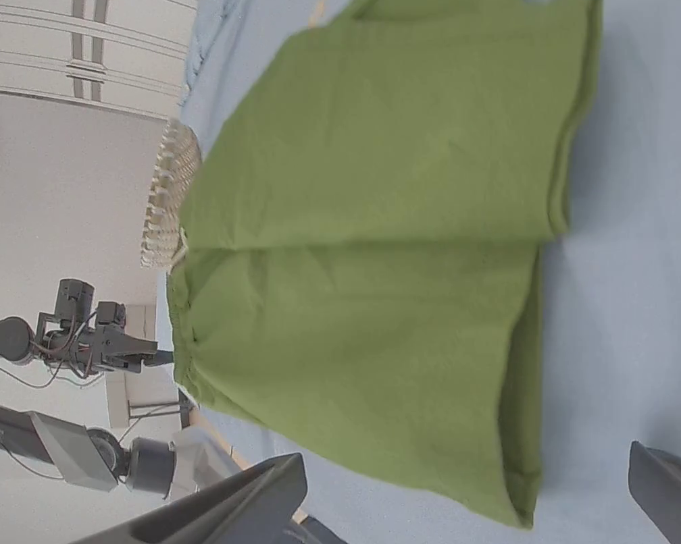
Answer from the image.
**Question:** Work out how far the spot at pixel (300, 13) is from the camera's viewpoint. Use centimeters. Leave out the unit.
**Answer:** 33.8

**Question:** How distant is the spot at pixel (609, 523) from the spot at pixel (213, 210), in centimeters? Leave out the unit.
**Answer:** 34.7

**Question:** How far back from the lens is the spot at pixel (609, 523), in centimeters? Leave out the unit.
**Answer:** 7.1

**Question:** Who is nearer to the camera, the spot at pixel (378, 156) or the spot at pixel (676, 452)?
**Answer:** spot at pixel (676, 452)

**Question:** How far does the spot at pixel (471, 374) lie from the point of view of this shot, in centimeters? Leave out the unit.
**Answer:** 9.6

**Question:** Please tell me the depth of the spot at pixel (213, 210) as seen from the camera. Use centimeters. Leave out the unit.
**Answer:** 32.5

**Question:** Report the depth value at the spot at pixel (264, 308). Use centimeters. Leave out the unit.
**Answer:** 29.1

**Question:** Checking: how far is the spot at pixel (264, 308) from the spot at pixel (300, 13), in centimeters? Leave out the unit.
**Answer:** 30.4

